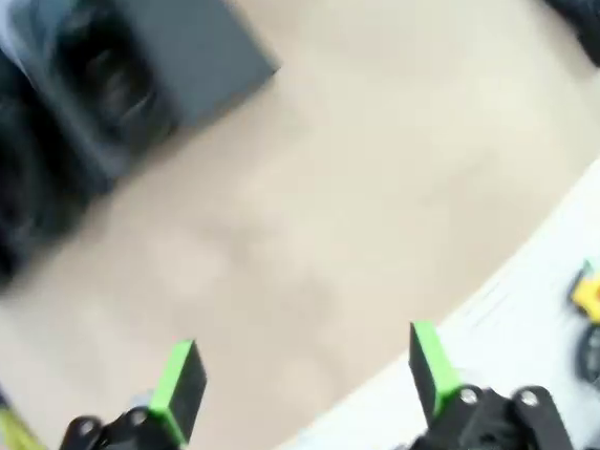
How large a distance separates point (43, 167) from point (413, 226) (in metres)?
0.38

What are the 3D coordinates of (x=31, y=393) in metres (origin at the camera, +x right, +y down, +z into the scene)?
(-0.335, 0.207, 0.356)

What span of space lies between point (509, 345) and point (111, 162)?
26.11 inches

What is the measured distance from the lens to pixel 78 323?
373 millimetres

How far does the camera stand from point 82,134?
0.32 metres

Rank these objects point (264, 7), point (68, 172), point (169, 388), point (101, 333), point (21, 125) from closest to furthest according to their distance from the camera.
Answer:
1. point (169, 388)
2. point (21, 125)
3. point (68, 172)
4. point (101, 333)
5. point (264, 7)

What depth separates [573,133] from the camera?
48.0 centimetres

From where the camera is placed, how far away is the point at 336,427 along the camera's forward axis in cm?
53.7

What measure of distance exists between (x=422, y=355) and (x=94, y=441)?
10.2 centimetres

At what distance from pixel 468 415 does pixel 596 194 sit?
0.81 meters

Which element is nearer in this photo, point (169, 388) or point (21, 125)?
point (169, 388)

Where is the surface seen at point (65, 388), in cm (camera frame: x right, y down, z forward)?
(-28.1, 19.3, 36.4)

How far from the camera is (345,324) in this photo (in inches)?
16.22

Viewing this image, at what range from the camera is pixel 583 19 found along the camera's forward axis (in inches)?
17.92

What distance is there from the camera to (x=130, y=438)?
8.5 centimetres

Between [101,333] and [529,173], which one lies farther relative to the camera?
[529,173]

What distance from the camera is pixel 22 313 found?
363 millimetres

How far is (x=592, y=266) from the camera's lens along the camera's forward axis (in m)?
0.60

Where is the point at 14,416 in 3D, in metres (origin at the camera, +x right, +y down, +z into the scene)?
(-1.053, 0.694, 0.979)

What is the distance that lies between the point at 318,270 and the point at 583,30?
0.63 meters

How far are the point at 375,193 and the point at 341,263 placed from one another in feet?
0.29

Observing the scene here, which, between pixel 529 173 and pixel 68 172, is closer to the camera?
pixel 68 172

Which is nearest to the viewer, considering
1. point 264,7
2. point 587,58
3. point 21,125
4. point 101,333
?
point 21,125
